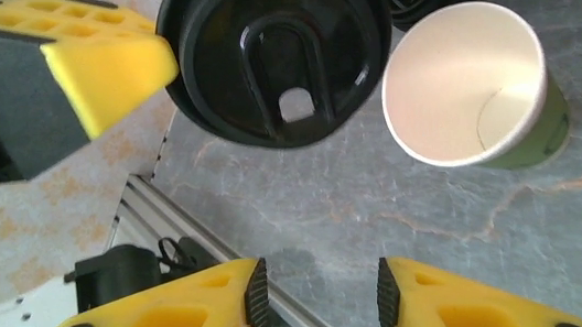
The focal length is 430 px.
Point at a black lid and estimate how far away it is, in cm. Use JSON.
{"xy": [278, 31], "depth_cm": 15.3}
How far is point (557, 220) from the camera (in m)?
0.272
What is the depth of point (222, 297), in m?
0.072
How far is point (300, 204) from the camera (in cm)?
42.8
